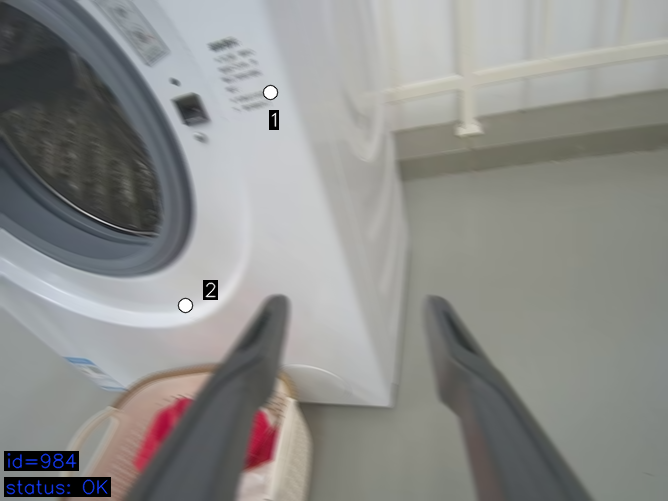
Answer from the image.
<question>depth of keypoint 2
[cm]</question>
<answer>45.8 cm</answer>
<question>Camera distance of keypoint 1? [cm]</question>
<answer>25.9 cm</answer>
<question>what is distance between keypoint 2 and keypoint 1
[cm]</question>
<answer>31.2 cm</answer>
